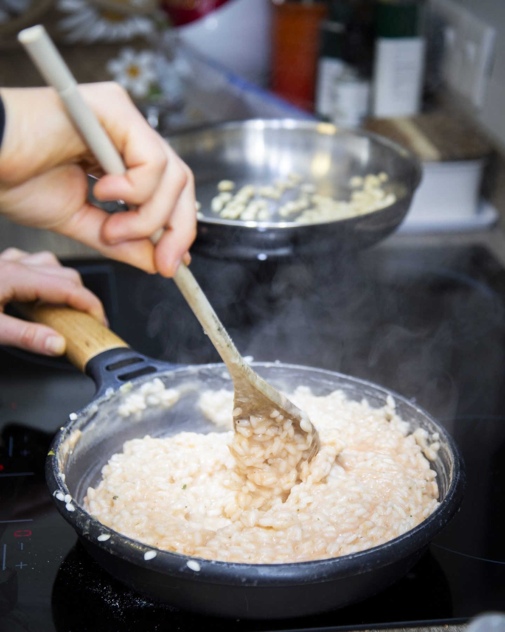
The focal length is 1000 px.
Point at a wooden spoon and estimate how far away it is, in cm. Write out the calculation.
Pixel: (185, 281)
Edge pixels: (27, 31), (305, 458)
Size in pixels = sqrt((305 - 27)^2 + (458 - 31)^2) = 510 px
True size ≈ 32.8 cm
Distance from the camera = focal length * true size / size in pixels = 1000 * 32.8 / 510 = 64.3 cm
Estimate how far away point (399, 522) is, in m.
0.656
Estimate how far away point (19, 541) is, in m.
0.700
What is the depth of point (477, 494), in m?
0.741
